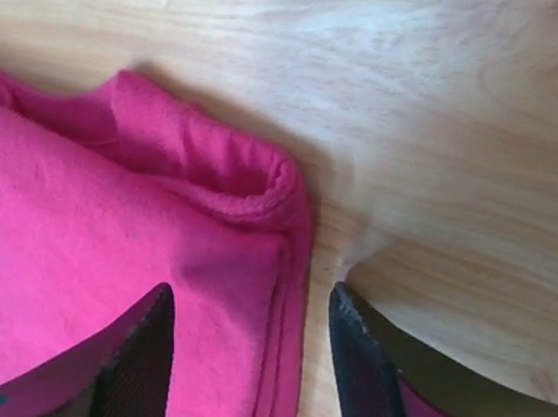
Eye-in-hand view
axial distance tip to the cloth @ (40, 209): 1.3 in
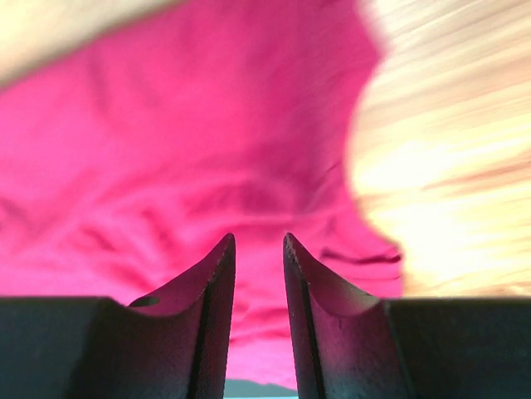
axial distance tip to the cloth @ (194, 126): 1.6 in
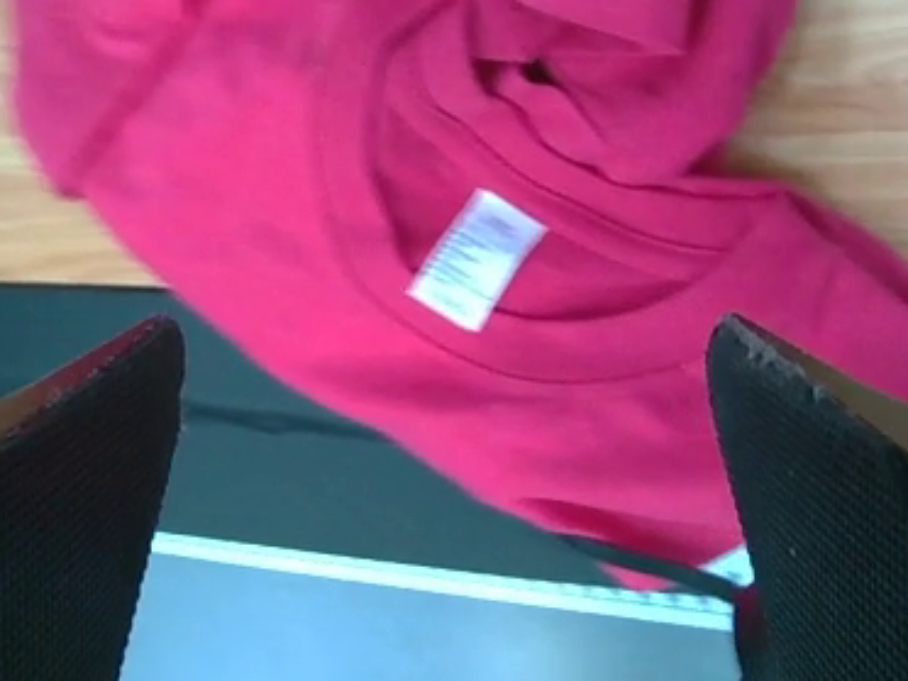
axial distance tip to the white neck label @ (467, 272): 4.2 in
